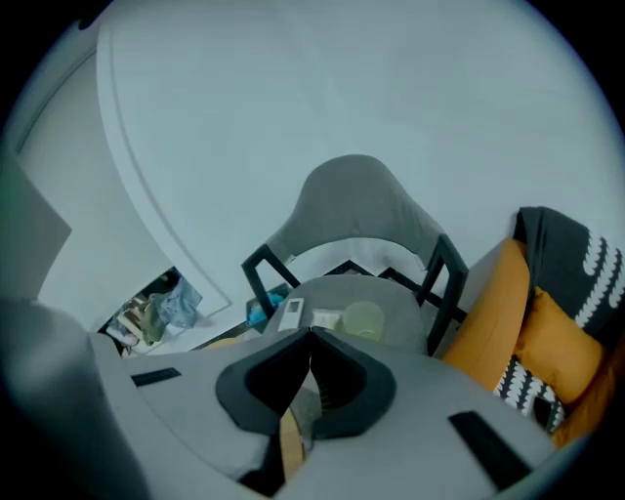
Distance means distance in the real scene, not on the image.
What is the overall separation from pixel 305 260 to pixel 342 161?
63.0 centimetres

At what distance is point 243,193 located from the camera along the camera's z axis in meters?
0.64

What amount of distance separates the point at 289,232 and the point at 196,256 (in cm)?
53.8

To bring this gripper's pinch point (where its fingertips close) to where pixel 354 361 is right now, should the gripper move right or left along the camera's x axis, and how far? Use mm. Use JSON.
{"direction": "right", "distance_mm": 27}

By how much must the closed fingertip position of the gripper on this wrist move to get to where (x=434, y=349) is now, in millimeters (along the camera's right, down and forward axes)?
(270, 151, 124)

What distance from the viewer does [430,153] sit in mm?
369

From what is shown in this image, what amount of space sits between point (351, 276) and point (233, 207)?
613 mm

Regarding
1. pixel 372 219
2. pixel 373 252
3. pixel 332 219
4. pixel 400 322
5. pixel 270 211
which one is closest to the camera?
pixel 400 322

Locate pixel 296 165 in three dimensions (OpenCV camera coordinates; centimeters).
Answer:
(-7.8, -45.7, 69.1)

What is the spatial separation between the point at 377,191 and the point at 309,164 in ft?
1.59

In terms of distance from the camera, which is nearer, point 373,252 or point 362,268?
point 373,252

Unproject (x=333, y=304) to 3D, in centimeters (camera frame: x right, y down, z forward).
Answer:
(6.5, 14.7, 41.9)

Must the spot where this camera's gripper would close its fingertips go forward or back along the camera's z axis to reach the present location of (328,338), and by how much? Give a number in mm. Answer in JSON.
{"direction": "back", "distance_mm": 22}

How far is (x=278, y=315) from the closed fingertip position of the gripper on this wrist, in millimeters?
380

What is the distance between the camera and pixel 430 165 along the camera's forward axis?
1.292ft

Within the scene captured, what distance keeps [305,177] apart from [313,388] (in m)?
0.85

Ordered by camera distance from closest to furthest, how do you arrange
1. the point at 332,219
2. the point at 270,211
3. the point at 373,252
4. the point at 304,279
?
the point at 332,219 → the point at 270,211 → the point at 373,252 → the point at 304,279

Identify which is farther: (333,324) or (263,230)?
(263,230)

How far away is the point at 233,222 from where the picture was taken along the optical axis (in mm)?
673

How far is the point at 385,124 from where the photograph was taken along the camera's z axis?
0.43m

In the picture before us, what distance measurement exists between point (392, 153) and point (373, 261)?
1.927 ft

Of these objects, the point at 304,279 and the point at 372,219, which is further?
the point at 304,279

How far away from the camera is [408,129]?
376mm

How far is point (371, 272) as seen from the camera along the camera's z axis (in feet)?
3.04

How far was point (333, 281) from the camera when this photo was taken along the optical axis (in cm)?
50.3

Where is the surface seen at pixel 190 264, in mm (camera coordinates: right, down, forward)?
(-622, 51, 638)

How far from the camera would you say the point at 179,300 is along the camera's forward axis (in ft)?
2.27
